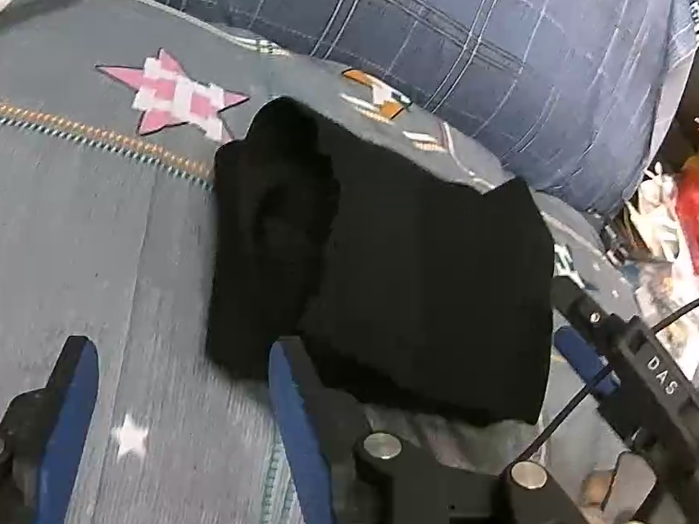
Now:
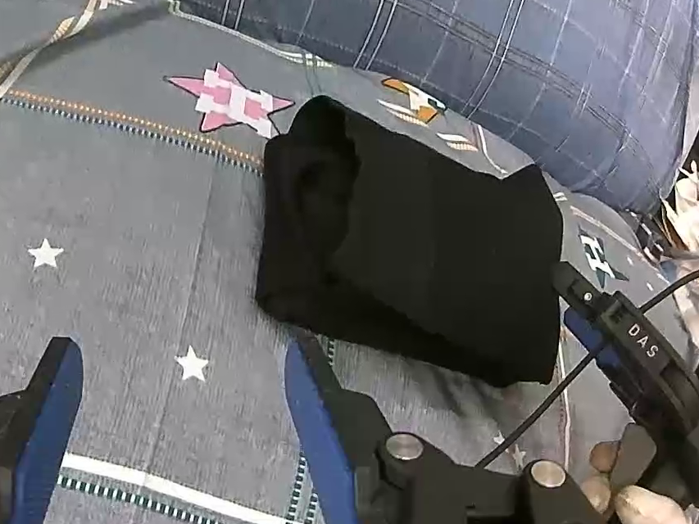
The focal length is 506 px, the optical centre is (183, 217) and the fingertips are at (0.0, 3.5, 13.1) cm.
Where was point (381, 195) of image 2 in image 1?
[362, 227]
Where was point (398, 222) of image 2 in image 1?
[376, 257]
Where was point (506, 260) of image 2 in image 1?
[494, 290]
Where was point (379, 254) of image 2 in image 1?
[357, 300]
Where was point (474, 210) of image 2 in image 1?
[463, 236]
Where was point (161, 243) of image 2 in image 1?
[89, 283]
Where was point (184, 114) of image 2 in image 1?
[120, 112]
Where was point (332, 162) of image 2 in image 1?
[301, 184]
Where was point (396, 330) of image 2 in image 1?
[370, 383]
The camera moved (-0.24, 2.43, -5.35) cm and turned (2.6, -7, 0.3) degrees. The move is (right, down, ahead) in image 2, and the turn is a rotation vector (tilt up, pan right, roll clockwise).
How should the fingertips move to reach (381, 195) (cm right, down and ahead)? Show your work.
Same point in image 1: (362, 227)
Lens distortion: too large to triangulate
Estimated depth ≈ 26.2 cm
Right of the camera ≈ 10.9 cm
Down from the camera ≈ -1.2 cm
Offset = (right, down, depth) − fingertips = (10.9, -1.2, 26.2) − (0.0, 3.5, 13.1) = (10.9, -4.7, 13.1) cm
Between the fingers? no
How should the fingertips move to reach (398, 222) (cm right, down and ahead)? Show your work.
Same point in image 1: (376, 257)
Lens distortion: small
With the camera's turn undone = (376, 257) rotated by (-2.6, 7, -0.3) degrees = (452, 282)
Shift in y = 282 − 222 = 60 px
Pixels from centre = 282 − 217 = 65 px
Depth = (focal length × move down − pixels from centre × move ahead) / shift = (506 × 2.43 − 65 × (-5.35)) / 60 = (1229.58 − (-347.75)) / 60 = 1577.33 / 60 = 26.3 cm
Right of the camera ≈ 12.0 cm
Down from the camera ≈ 0.2 cm
Offset = (right, down, depth) − fingertips = (12.0, 0.2, 26.3) − (0.0, 3.5, 13.1) = (12.0, -3.3, 13.2) cm
Between the fingers? no
